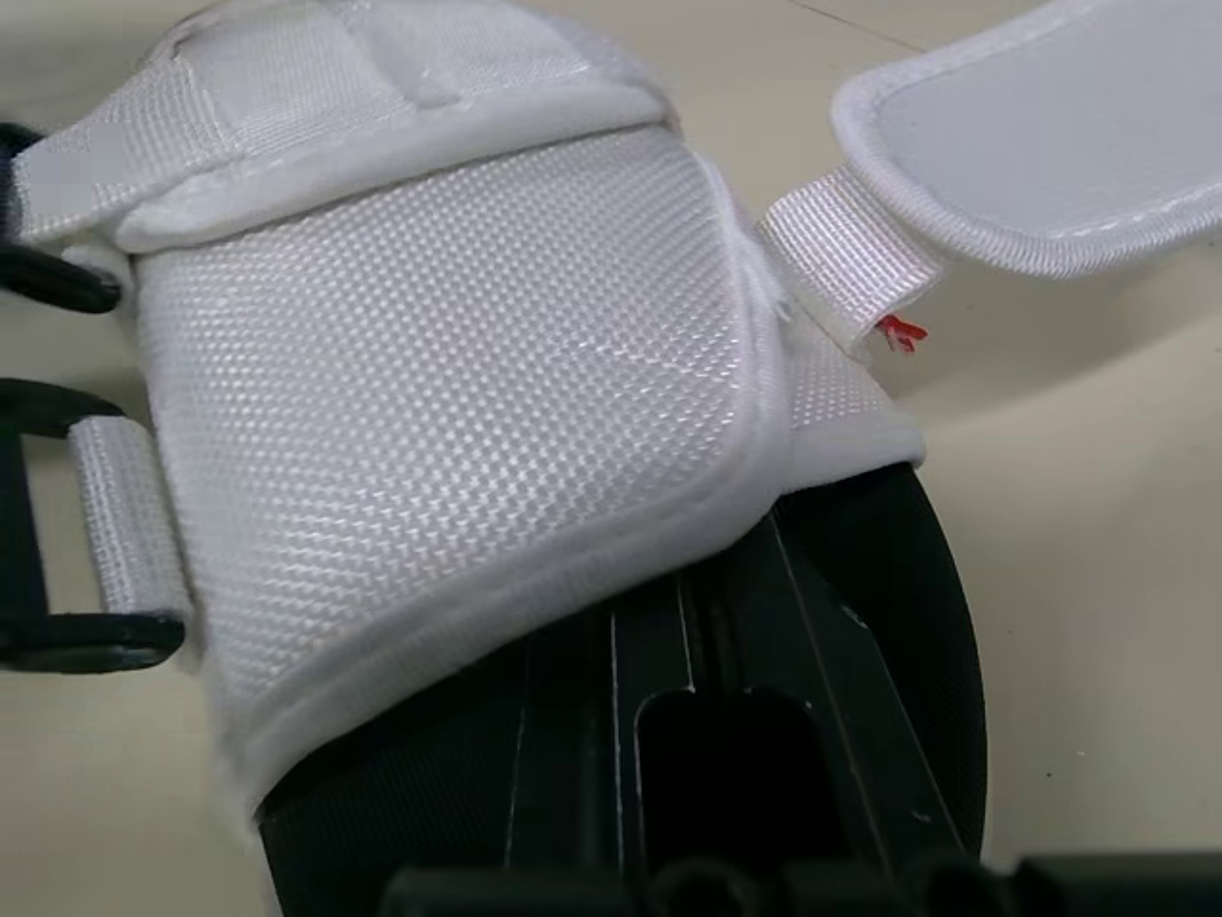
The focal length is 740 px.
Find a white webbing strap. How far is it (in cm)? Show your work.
Location: (860, 266)
Opposite edges: (791, 194), (895, 308)
Size in pixels = sqrt((895 - 791)^2 + (308 - 194)^2) = 154 px
Physical size ≈ 2.1 cm
Depth = focal length * physical size / size in pixels = 740 * 2.1 / 154 = 10.1 cm
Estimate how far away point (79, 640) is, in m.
0.06
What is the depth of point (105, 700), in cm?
9.9
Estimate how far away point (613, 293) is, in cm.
7.2
